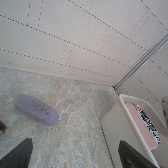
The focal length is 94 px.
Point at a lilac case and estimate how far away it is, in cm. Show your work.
Location: (36, 112)
Edges: (17, 99), (57, 120)
Size in pixels = sqrt((57 - 17)^2 + (120 - 99)^2) = 45 px
Physical size: about 16.2 cm
Distance = focal length * physical size / size in pixels = 94 * 16.2 / 45 = 33.8 cm
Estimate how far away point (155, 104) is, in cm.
59.3
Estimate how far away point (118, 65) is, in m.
0.657
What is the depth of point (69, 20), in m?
0.388
